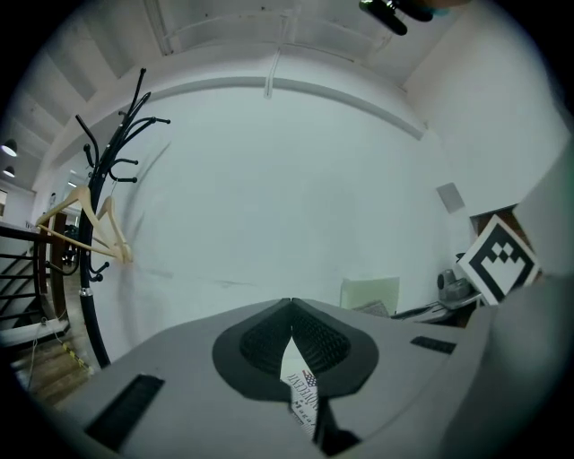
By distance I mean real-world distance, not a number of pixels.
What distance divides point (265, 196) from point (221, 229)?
19.0 centimetres

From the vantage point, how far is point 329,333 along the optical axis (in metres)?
0.063

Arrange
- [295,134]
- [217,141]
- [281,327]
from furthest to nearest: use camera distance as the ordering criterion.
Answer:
[295,134], [217,141], [281,327]

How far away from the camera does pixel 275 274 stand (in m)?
0.442

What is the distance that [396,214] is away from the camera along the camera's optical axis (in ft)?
1.850

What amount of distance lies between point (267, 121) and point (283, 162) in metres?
0.260

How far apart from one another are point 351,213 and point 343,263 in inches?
7.91

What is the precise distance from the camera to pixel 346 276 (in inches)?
18.83

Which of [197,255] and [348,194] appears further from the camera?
[348,194]

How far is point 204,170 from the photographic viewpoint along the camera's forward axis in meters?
0.462

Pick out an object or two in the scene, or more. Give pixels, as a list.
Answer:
- black coat rack [95, 183]

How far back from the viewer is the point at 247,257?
0.438m

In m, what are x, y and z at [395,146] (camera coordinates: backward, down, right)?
(-0.655, -0.543, 0.683)

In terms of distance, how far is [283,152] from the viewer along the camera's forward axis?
1.706ft

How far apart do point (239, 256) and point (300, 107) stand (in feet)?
2.661

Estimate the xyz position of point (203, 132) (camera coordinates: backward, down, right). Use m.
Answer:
(-0.486, -0.459, -0.397)

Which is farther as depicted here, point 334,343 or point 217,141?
point 217,141

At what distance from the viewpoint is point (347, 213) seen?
1.698 feet
